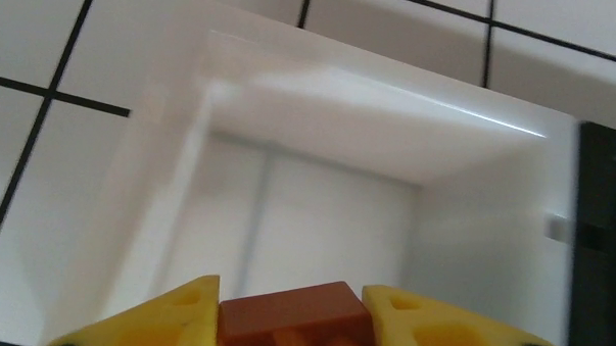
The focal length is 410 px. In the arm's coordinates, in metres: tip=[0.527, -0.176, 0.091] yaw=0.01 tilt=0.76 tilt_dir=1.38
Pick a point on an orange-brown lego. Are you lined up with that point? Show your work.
Orange-brown lego: pixel (303, 341)
Spot straight below the gripper: (293, 302)
Offset right in the image ~ 0.000 m
Offset up in the image ~ -0.007 m
Image right, in the arm's axes = (cos(yaw), sin(yaw)) = (cos(0.01), sin(0.01)) = (1.000, 0.010)
Image up, in the arm's axes = (-sin(yaw), cos(yaw)) = (-0.010, 1.000)
Move = offset right * image right + offset up * image up = 0.000 * (1.000, 0.010) + (-0.007) * (-0.010, 1.000) = (0.000, -0.007) m
New position = tip + move = (0.527, -0.176) + (0.000, -0.007) = (0.527, -0.183) m
Length of the move = sqrt(0.000**2 + (-0.007)**2) = 0.007 m
Lined up (within 0.02 m)? 0.007 < 0.02, so yes
